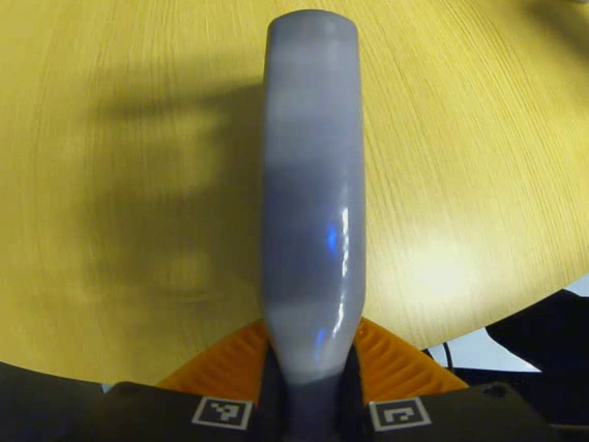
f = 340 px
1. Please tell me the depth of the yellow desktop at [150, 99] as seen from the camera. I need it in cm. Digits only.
19.0
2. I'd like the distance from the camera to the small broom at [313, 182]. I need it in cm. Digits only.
10.0
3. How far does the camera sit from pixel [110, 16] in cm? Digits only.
19.3
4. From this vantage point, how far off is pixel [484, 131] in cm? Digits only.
18.6
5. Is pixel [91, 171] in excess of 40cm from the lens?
No
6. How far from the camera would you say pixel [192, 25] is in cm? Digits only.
19.2
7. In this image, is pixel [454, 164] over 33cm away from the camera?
No
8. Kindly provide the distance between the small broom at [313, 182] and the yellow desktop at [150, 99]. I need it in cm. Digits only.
15.5
